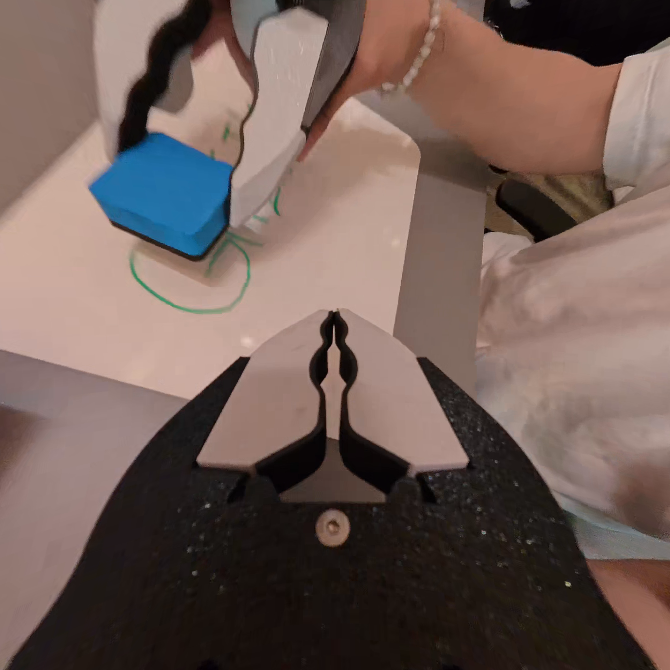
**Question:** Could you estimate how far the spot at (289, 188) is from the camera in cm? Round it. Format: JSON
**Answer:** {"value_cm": 22}

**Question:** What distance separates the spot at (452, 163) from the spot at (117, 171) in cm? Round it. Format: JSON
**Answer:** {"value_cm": 34}

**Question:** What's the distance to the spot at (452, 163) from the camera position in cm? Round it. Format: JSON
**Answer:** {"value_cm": 33}

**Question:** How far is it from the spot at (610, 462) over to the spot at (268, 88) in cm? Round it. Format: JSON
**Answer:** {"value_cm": 35}

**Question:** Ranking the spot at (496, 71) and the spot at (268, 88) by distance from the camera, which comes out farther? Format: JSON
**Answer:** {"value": "spot at (496, 71)"}

